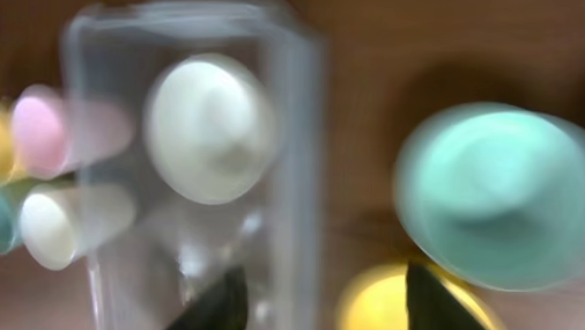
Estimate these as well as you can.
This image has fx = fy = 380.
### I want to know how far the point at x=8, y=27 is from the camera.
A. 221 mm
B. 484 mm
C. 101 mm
B.

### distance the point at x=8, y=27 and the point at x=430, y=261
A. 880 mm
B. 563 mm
B.

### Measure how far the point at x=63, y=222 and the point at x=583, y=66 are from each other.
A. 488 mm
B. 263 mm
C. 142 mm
A.

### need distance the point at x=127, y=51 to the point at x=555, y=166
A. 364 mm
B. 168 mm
A.

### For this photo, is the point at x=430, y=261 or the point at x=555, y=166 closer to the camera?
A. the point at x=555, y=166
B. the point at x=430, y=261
A.

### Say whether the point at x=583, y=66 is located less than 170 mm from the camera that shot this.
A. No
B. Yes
A.

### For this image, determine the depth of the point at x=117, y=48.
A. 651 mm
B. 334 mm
B.

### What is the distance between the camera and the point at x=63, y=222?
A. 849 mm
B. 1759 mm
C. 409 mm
C.

